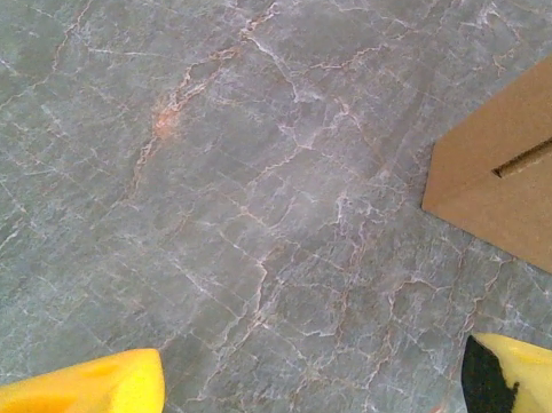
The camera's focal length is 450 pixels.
Question: Please report the distance between the lens and the point at (91,376).
A. 12.6 inches B. 5.0 inches C. 7.9 inches D. 3.1 inches
Answer: D.

Question: Please report the distance between the lens and the point at (47,180).
A. 15.1 inches B. 72.0 inches C. 33.0 inches D. 6.9 inches
Answer: D.

Question: Please report the distance between the lens and the point at (296,120).
A. 8.3 inches B. 32.3 inches C. 13.0 inches D. 20.5 inches
Answer: A.

Question: Please report the distance between the lens and the point at (190,290).
A. 18.6 inches B. 7.0 inches C. 11.4 inches
Answer: B.

Question: Please report the distance between the lens and the point at (430,241).
A. 8.2 inches B. 14.5 inches
Answer: A.

Question: Please report the distance between the lens and the point at (50,174).
A. 4.3 inches B. 7.0 inches C. 11.4 inches
Answer: B.

